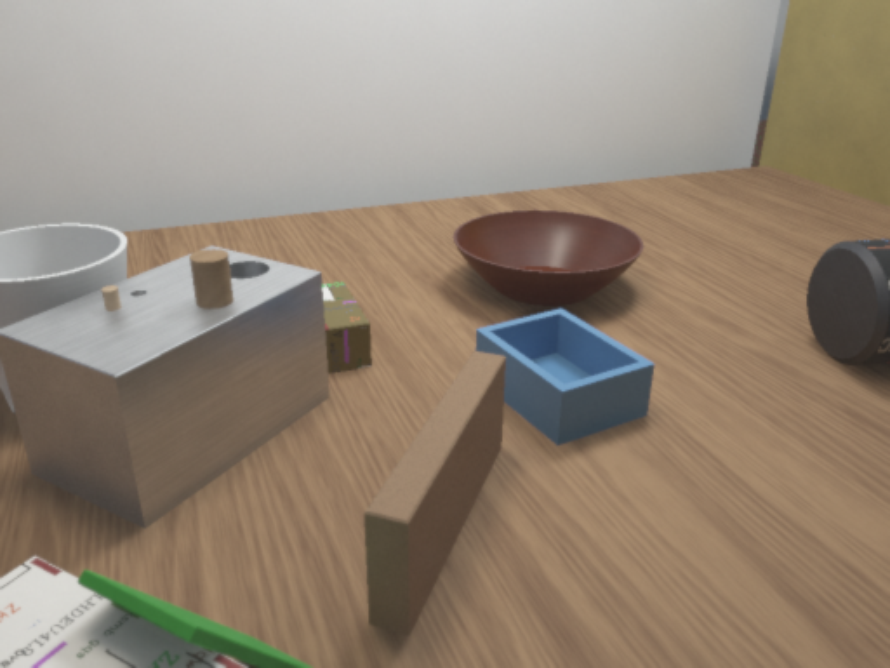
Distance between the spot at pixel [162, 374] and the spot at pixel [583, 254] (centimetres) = 37.1
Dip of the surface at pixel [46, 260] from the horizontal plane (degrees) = 81
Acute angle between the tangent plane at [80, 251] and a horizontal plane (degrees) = 81
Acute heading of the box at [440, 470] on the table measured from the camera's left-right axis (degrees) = 71
